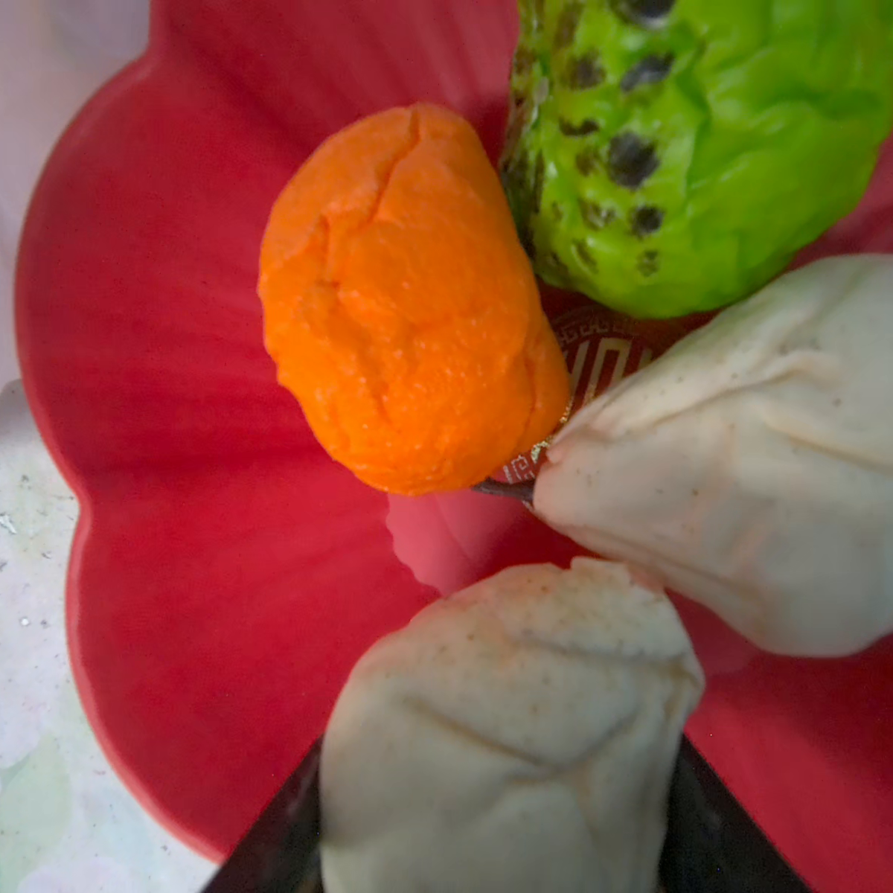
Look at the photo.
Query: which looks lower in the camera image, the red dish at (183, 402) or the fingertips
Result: The fingertips are lower in the camera image.
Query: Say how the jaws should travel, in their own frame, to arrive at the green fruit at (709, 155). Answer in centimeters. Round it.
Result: In the gripper's frame, the offset from the fingertips to the green fruit at (709, 155) is 3 cm to the right, 9 cm up and 2 cm forward.
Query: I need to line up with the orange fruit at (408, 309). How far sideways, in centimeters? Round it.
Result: Measured left/right from the fingertips, the orange fruit at (408, 309) sits 1 cm to the left.
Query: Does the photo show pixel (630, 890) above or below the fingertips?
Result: In the photo, pixel (630, 890) is below the fingertips.
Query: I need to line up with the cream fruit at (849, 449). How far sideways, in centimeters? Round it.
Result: Measured left/right from the fingertips, the cream fruit at (849, 449) sits 5 cm to the right.
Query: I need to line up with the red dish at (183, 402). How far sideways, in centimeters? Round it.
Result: Measured left/right from the fingertips, the red dish at (183, 402) sits 7 cm to the left.
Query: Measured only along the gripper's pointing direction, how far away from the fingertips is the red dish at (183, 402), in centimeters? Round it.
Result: Looking down the gripper's axis, the fingertips are behind the red dish at (183, 402) by 6 cm.
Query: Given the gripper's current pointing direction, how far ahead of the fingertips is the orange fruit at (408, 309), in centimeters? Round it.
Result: Projected onto the approach axis, the distance from the fingertips to the orange fruit at (408, 309) comes to 2 cm.
